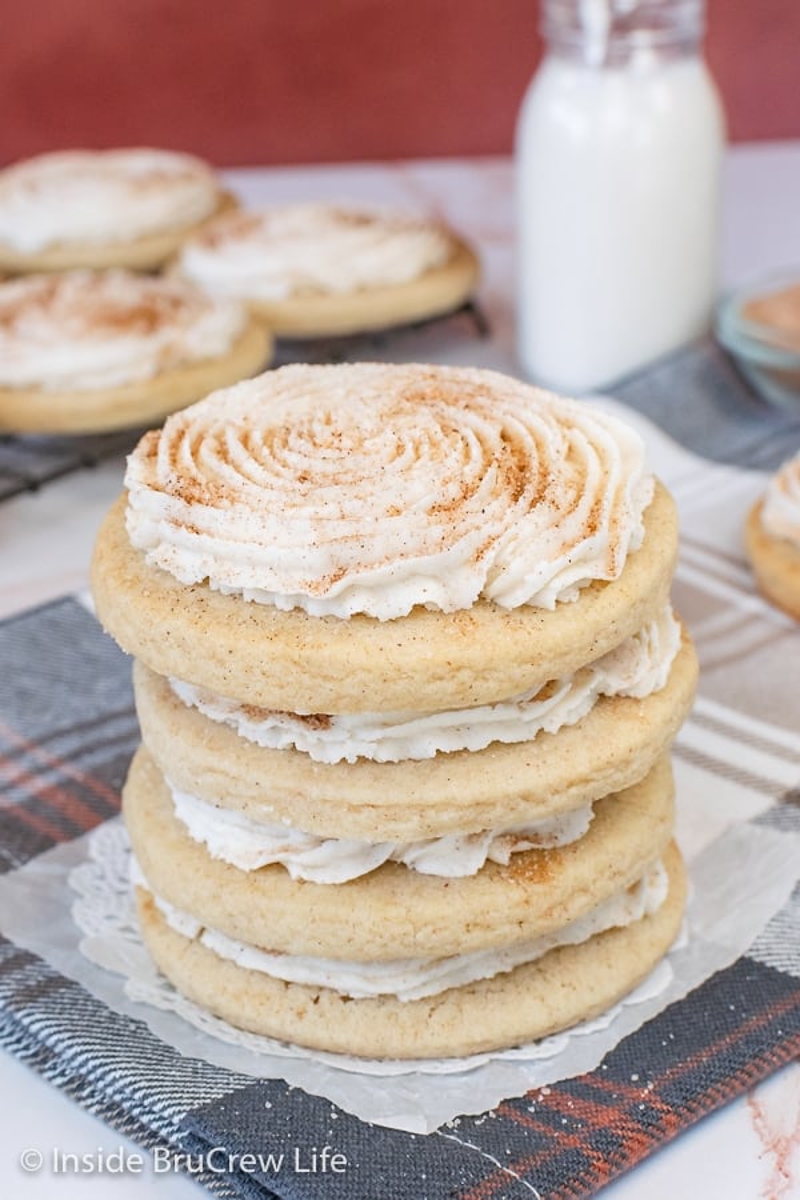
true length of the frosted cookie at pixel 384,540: 90 mm
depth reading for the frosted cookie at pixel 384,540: 381 mm
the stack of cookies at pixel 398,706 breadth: 86 mm
